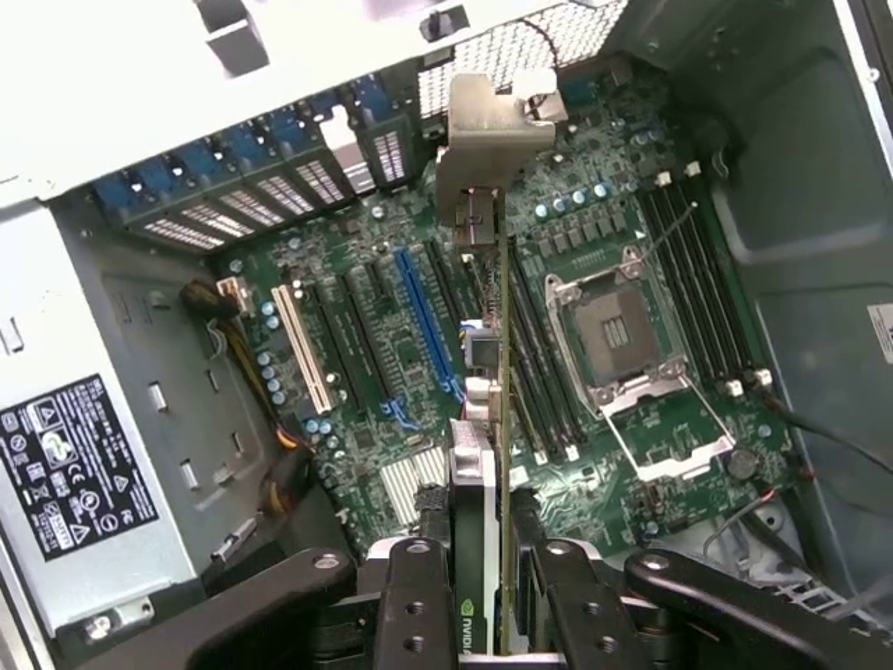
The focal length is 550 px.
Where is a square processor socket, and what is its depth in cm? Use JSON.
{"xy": [616, 334], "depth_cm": 36.7}
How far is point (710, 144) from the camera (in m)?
0.347
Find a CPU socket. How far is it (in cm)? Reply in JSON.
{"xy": [621, 363], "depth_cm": 36.6}
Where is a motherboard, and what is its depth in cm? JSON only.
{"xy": [360, 299], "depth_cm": 36.4}
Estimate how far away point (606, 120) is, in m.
0.364
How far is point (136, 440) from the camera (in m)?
0.222
